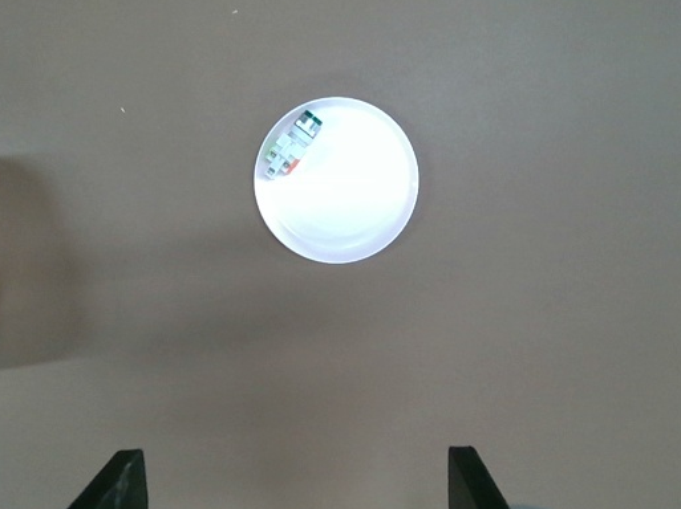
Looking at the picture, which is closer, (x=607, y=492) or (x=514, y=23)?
(x=514, y=23)

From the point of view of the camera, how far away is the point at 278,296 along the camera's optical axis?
24.58 inches

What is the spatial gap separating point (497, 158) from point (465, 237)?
97 millimetres

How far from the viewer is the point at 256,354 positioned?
0.638 metres

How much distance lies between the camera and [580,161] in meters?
0.590

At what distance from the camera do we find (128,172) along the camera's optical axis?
0.599 m

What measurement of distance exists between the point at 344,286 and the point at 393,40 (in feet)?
0.932

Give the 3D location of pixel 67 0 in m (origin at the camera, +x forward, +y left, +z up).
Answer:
(0.565, 0.302, 0.281)

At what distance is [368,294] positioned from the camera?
0.622 metres

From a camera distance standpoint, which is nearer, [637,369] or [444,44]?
[444,44]

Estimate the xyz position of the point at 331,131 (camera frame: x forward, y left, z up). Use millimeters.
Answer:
(585, 11, 138)

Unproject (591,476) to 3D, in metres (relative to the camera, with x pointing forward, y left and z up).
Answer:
(0.663, -0.328, -0.291)

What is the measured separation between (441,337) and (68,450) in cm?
51.5

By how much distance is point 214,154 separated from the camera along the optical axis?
0.595 metres

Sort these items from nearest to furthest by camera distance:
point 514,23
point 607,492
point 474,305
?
point 514,23 < point 474,305 < point 607,492

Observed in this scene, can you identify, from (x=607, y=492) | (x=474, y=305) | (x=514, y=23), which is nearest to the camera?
(x=514, y=23)

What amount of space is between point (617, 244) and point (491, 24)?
29.1 cm

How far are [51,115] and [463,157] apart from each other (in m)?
0.477

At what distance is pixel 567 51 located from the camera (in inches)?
22.41

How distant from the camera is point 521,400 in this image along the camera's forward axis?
645 mm

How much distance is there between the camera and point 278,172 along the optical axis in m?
0.565

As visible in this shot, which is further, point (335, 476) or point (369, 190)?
point (335, 476)

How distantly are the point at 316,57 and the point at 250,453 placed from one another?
498mm
